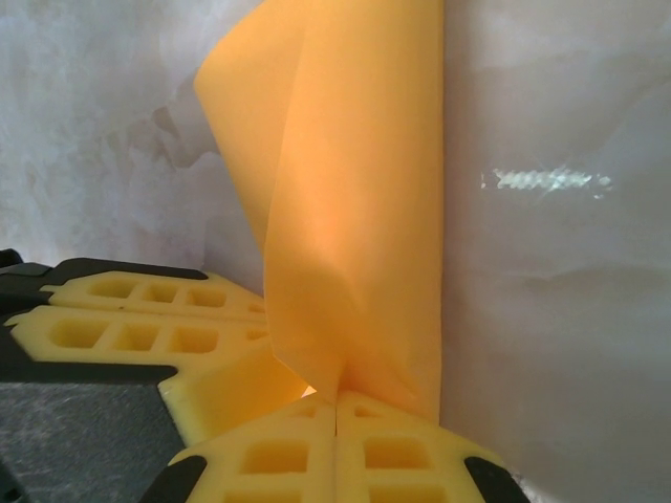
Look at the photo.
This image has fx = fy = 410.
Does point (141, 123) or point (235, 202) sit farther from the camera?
point (141, 123)
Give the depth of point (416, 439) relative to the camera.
roughly 69 millimeters
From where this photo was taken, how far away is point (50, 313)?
roughly 85 millimeters
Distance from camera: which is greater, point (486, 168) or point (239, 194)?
point (239, 194)
